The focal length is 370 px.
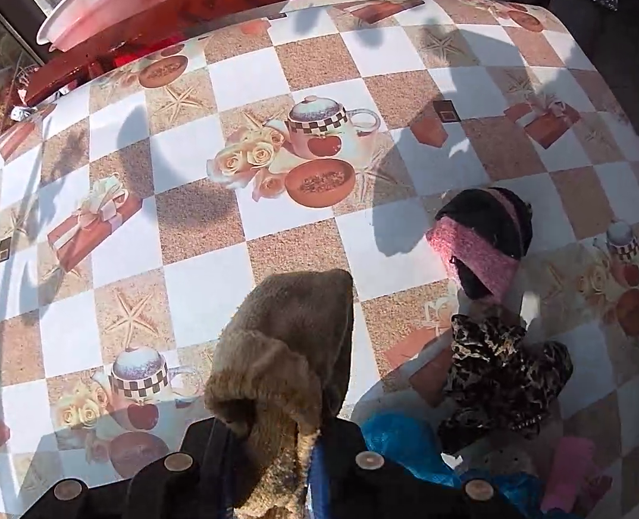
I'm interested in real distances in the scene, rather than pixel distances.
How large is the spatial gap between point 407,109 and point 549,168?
0.136 m

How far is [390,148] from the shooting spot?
27.6 centimetres

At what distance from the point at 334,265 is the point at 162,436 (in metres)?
0.170

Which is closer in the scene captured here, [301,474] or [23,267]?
[301,474]

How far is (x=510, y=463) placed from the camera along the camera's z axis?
7.98 inches

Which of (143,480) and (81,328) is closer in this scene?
(143,480)

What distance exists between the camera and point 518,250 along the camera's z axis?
8.16 inches

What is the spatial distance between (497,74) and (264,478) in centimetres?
38.4

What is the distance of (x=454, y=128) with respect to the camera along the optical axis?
0.282m

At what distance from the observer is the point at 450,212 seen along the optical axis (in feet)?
0.751

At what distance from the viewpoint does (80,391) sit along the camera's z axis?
22.5cm

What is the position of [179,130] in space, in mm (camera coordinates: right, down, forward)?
(-118, -116, 290)

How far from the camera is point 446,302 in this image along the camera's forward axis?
240mm

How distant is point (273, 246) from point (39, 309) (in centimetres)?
21.3

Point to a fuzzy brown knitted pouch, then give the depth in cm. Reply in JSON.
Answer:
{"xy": [280, 363], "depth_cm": 8.4}

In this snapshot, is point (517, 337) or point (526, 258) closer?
point (517, 337)

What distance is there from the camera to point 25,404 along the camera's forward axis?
22.0 cm

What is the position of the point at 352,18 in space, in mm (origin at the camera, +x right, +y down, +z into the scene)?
(42, -249, 318)

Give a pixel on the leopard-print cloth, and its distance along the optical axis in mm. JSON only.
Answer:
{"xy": [501, 375], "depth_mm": 204}
